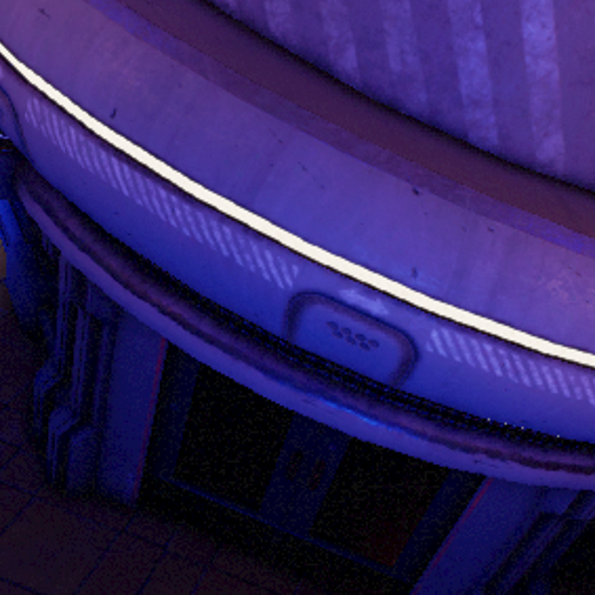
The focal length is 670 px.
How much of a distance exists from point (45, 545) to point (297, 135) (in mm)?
4846

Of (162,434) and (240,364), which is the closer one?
(240,364)

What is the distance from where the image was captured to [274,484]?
241 inches

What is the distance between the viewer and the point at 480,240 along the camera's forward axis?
295 centimetres

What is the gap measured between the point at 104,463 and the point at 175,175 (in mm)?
4071

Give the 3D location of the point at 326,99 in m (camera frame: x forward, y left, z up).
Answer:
(3.39, -0.17, 0.91)

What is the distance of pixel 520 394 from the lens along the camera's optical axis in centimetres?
314

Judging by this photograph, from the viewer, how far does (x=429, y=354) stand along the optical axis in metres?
3.12

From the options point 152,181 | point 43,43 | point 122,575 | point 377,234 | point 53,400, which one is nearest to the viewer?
point 377,234

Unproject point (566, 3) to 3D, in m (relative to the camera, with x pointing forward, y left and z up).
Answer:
(3.17, -1.26, 1.33)

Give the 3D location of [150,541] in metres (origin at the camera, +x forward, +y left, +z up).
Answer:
(6.49, 1.38, -2.39)

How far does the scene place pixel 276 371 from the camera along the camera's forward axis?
393 centimetres

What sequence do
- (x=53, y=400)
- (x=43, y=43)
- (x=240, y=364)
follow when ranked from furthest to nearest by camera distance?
(x=53, y=400) > (x=240, y=364) > (x=43, y=43)

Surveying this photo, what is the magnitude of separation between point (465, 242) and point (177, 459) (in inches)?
169

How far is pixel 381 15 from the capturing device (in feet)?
11.5

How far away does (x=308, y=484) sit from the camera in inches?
235

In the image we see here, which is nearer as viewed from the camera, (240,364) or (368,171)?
(368,171)

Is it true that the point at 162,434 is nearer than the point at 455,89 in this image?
No

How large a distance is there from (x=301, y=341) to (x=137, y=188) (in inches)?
41.4

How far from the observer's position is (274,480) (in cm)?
610

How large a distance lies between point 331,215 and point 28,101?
1743 millimetres

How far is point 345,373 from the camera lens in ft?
12.7

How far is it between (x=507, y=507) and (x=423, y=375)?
107 inches
